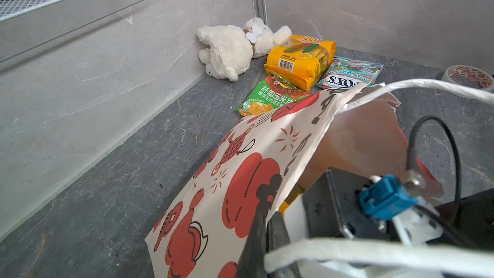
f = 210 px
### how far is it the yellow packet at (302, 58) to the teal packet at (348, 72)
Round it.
approximately 0.12 m

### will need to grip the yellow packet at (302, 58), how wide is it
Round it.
approximately 0.14 m

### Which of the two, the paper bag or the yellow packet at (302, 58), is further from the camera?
the yellow packet

